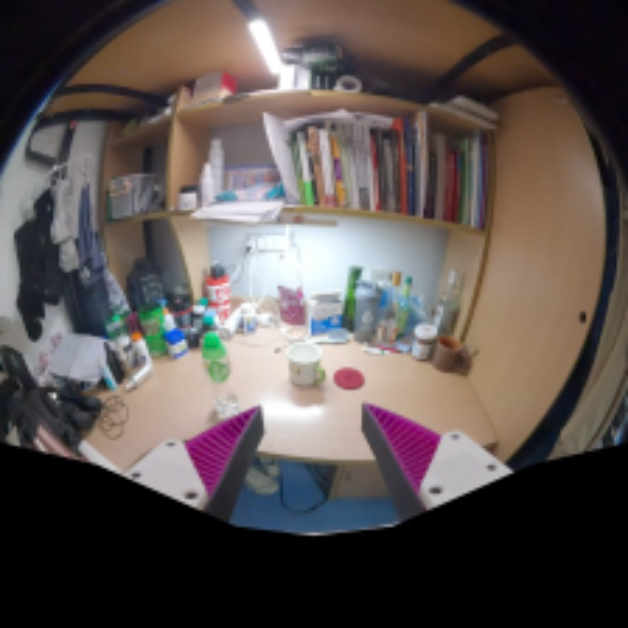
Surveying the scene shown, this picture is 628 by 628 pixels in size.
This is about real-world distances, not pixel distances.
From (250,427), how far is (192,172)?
0.876m

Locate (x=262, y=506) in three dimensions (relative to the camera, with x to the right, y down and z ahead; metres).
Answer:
(-0.268, 0.997, 0.941)

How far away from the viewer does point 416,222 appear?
1.977 feet

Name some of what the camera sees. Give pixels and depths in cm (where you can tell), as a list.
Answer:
- lit lamp strip [264,46]
- green bottle [214,354]: 45.9 cm
- overhead shelf [337,211]: 61.0 cm
- desk [197,402]: 57.1 cm
- small white cup [306,365]: 62.6 cm
- flat red coaster [349,377]: 70.7 cm

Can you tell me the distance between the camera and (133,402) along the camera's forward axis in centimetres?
51.6

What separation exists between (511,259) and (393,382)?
0.504 metres

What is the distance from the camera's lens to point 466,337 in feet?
2.410

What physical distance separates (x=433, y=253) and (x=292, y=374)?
0.830 meters

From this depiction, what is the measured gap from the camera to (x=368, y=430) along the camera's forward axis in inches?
5.37

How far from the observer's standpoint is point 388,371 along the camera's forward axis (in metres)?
0.738

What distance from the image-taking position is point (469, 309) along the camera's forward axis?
0.701m

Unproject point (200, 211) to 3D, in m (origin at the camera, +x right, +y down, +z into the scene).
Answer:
(-0.310, -0.276, 0.577)

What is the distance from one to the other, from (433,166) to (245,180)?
2.099 ft

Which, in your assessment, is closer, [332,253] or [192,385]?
[192,385]

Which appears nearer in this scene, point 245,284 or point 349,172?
point 349,172

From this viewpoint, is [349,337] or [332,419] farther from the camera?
[349,337]

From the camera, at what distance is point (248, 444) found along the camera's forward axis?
0.385ft

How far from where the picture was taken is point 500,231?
52.1 centimetres
